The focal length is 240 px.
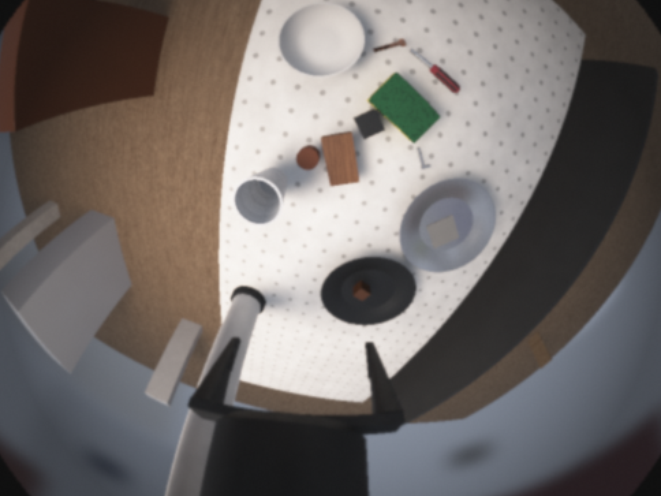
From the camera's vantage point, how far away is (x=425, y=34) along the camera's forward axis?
0.25 meters

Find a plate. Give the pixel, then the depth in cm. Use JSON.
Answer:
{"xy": [467, 222], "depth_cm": 42.8}

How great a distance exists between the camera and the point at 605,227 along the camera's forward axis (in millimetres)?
251

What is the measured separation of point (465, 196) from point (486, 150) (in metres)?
0.10

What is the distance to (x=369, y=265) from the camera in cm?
49.0

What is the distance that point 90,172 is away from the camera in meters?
1.28

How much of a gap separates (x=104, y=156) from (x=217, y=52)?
1236mm

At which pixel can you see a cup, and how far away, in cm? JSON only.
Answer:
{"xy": [261, 197], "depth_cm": 40.2}

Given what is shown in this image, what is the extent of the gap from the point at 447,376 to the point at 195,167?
164.9cm

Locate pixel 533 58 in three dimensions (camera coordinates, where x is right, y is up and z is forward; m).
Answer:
(0.369, 0.342, 0.231)

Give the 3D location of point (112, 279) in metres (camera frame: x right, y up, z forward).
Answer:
(-2.045, -0.304, 1.630)

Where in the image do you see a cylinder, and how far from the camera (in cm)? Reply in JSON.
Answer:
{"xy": [307, 157], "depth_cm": 35.8}

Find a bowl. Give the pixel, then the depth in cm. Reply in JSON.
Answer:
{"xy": [320, 40], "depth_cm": 27.0}

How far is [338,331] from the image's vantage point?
2.075 ft

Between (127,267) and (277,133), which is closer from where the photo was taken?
(277,133)

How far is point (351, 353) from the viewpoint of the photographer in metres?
0.69

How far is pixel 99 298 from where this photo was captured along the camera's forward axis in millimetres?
1441

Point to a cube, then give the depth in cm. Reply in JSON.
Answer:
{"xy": [369, 123], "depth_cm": 31.6}

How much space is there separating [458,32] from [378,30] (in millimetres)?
133

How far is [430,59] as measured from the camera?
0.906 ft

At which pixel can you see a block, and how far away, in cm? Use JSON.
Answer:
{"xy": [340, 159], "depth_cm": 35.8}

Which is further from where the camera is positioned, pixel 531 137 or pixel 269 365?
pixel 269 365
